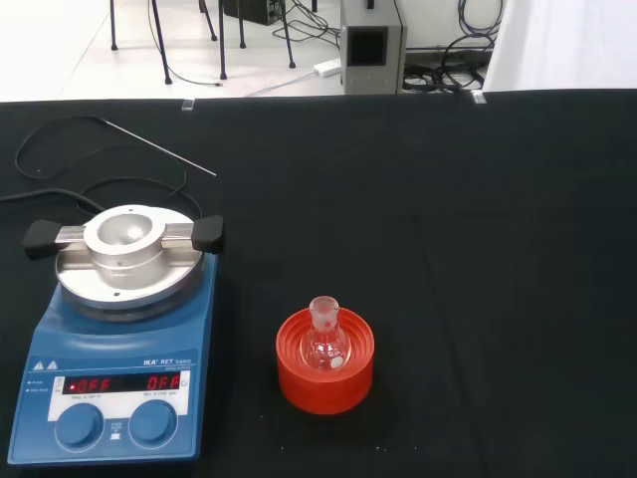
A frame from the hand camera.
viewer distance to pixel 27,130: 960 millimeters
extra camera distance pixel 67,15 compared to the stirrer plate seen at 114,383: 2814 millimeters
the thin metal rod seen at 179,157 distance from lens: 903 millimeters
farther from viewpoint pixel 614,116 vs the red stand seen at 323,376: pixel 614,116
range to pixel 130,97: 2652 millimeters
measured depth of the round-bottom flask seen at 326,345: 563 millimeters
